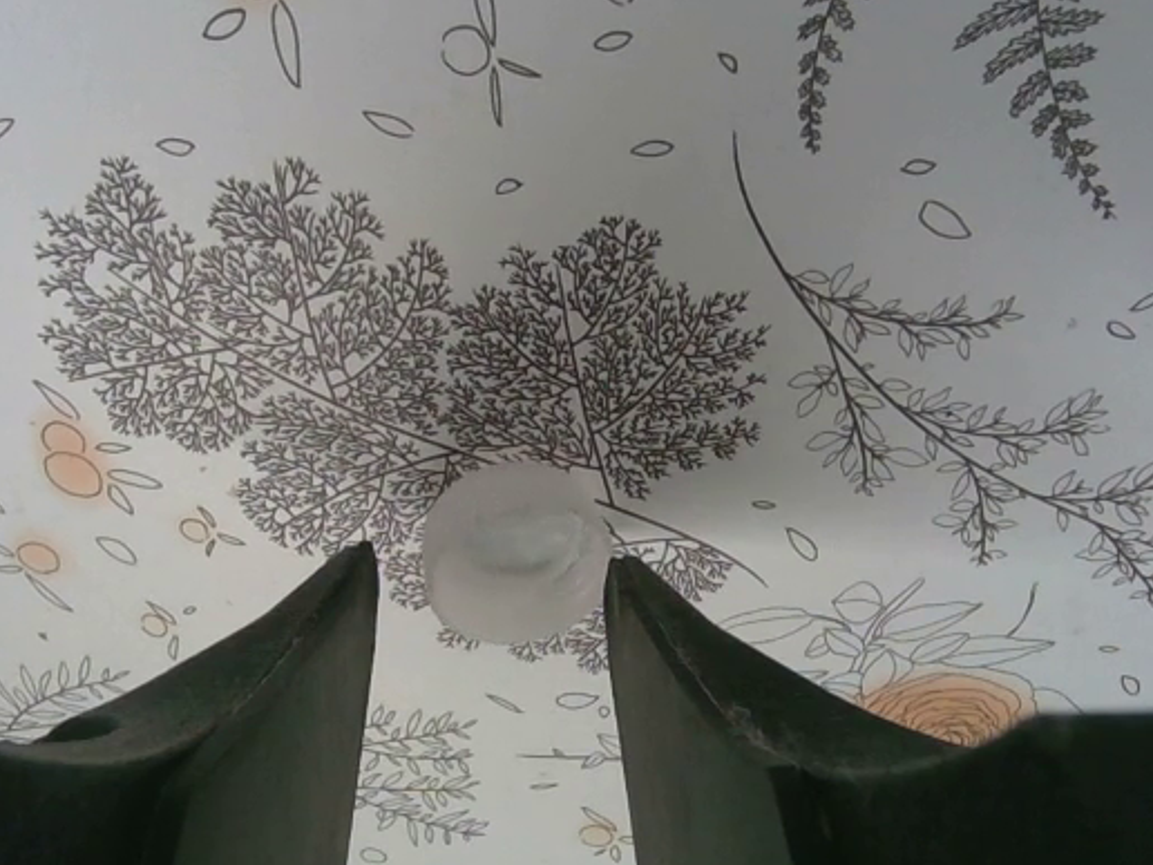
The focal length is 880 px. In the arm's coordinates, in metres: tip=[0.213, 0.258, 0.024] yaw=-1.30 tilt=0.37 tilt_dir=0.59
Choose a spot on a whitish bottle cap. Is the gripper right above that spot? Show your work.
Whitish bottle cap: pixel (512, 550)
Spot straight below the gripper: (494, 549)
Gap right in the image ≈ 0.003 m
Gap up in the image ≈ 0.000 m
Image right, in the arm's axes = (cos(yaw), sin(yaw)) = (cos(-1.30), sin(-1.30)) = (0.267, -0.964)
Image up, in the arm's axes = (-sin(yaw), cos(yaw)) = (0.964, 0.267)
Move = gap right × image right + gap up × image up = 0.003 × (0.267, -0.964) + 0.000 × (0.964, 0.267) = (0.001, -0.003) m
New position = tip + move = (0.213, 0.258) + (0.001, -0.003) = (0.214, 0.255) m
Distance to move = √(0.001² + (-0.003)²) = 0.003 m
Lined up (within 0.02 m)? 0.003 < 0.02, so yes
